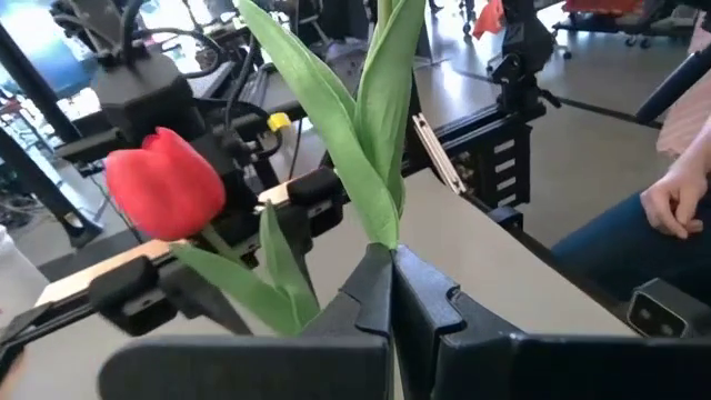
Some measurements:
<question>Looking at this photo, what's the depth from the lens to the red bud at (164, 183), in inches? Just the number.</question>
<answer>6.1</answer>
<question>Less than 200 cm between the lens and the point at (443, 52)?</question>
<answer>no</answer>
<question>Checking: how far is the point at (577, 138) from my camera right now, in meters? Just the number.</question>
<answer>2.065</answer>
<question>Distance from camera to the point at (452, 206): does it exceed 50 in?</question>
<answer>no</answer>
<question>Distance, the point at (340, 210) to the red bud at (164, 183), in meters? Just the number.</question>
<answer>0.171</answer>
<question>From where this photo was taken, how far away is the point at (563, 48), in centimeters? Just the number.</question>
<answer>321.4</answer>
